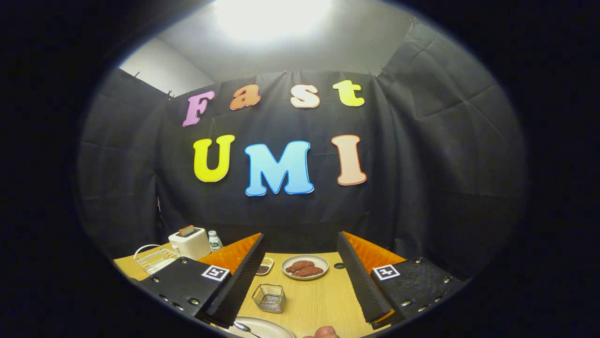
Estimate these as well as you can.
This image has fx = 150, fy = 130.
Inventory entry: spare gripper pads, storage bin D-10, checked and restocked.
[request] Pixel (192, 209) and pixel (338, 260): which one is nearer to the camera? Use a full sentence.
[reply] Comparing pixel (192, 209) with pixel (338, 260), the nearer to the camera is pixel (338, 260).
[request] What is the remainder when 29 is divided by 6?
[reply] The remainder is 5.
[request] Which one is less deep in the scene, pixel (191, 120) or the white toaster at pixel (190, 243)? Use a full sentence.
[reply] In the depth comparison of pixel (191, 120) and the white toaster at pixel (190, 243), the closer one is the white toaster at pixel (190, 243).
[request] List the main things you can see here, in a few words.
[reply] Gripper jaws, table, toaster, bottle, plates, glass container, black curtain, colorful letters
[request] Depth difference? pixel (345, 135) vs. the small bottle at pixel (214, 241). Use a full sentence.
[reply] Subtracting the depth of the small bottle at pixel (214, 241) from that of pixel (345, 135) gives 29.8cm.
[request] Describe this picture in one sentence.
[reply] A fisheye view past two gripper jaws shows a wooden table with a toaster, dishes and a glass container, in front of a black curtain with colorful letters on it.
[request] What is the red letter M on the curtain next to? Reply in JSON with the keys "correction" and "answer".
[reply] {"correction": "The letter M is blue, not red.", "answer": "It is between a yellow-green U and a peach-colored I."}
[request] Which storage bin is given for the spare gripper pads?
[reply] The spare gripper pads are in storage bin D-10.
